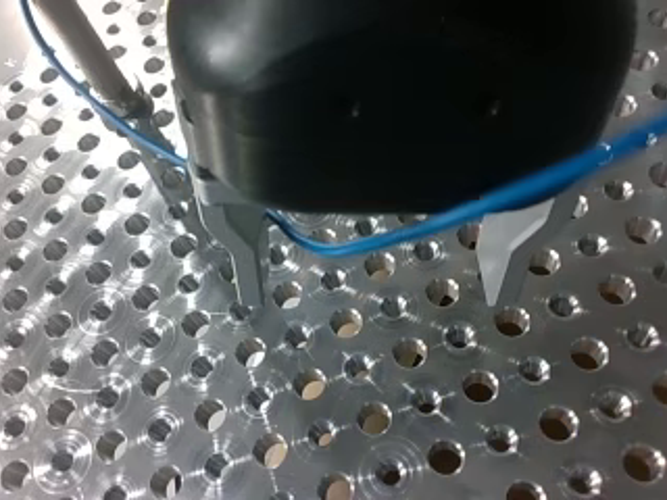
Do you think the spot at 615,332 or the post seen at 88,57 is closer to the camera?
The spot at 615,332
